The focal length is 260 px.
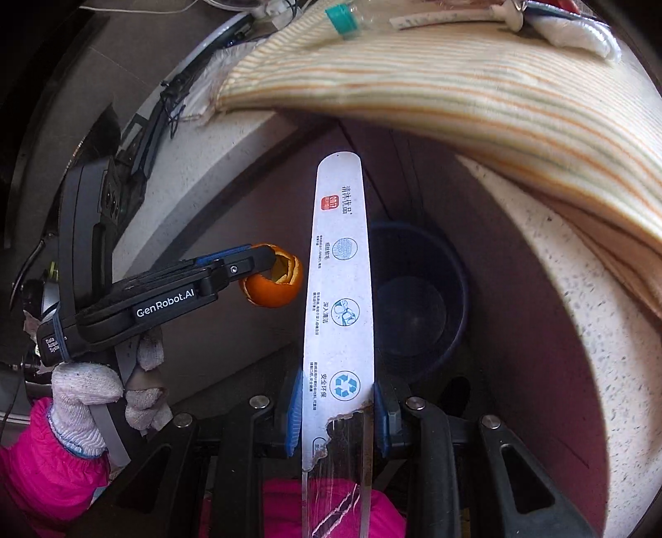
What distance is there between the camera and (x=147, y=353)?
13.2 cm

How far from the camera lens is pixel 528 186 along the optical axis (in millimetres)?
85

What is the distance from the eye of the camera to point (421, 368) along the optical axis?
13.75 inches

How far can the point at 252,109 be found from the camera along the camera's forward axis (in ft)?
0.63

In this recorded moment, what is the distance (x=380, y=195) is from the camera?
1.258 ft

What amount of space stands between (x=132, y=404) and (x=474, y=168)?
0.25m

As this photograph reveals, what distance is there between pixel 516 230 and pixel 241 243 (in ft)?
1.09

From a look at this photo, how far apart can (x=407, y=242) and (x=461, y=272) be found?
119 millimetres

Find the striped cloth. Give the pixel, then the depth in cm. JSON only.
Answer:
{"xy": [476, 95], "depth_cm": 8.3}

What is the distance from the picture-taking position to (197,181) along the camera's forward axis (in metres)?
0.20

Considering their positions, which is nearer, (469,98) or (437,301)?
(469,98)

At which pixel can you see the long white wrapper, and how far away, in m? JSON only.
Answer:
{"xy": [336, 289], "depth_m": 0.116}

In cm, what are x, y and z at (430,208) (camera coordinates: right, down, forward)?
(14.3, -11.7, 34.7)

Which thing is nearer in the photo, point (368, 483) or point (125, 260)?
point (368, 483)

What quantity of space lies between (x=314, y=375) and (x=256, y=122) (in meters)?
0.21

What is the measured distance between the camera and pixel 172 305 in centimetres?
10.9

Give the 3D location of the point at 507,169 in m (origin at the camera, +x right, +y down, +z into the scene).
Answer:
(0.080, -0.054, 0.088)

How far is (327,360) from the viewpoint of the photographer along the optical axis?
0.338 ft
